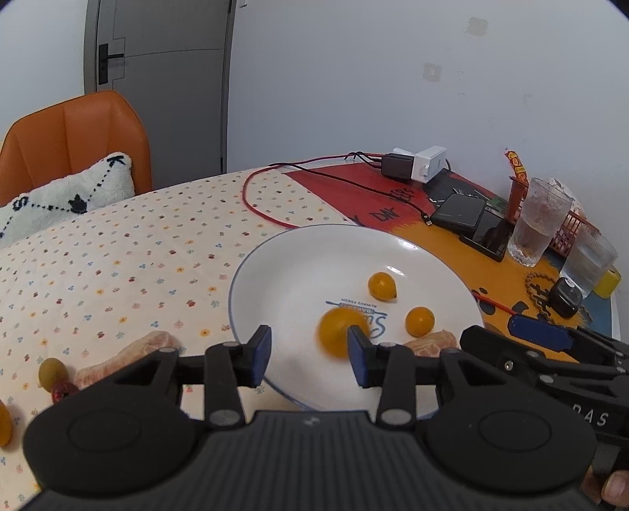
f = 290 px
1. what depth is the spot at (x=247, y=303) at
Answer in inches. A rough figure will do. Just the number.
8
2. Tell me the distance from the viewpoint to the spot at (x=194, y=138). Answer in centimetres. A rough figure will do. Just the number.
162
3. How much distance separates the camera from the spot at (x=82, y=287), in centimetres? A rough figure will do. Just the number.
23
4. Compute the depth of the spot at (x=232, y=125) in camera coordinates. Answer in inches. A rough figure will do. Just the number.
64
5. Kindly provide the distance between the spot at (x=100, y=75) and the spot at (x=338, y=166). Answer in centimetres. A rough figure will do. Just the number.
148
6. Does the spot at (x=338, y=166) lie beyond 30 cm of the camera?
Yes.
